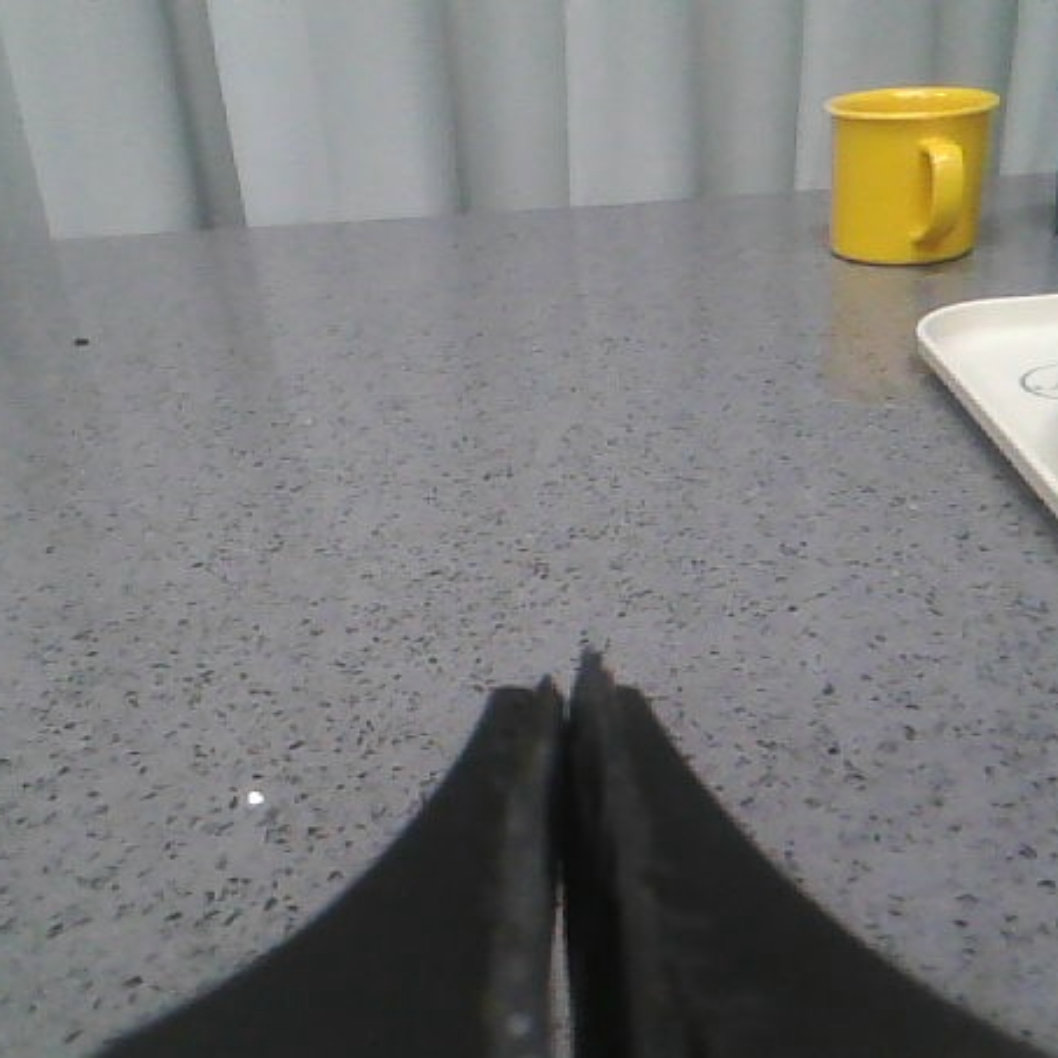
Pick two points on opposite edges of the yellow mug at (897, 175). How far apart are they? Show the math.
Real size ≈ 6.6 cm
Opposite edges: (834, 175), (984, 175)
Size in pixels = 984 - 834 = 150 px
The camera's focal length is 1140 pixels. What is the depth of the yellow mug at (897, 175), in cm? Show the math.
Depth = focal length · real size / size in pixels = 1140 · 6.6 / 150 = 50.2 cm
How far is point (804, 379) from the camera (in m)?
0.42
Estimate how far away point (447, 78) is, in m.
0.68
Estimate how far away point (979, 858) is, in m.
0.20
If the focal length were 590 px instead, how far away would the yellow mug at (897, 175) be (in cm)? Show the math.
Depth = focal length · real size / size in pixels = 590 · 6.6 / 150 = 26.0 cm
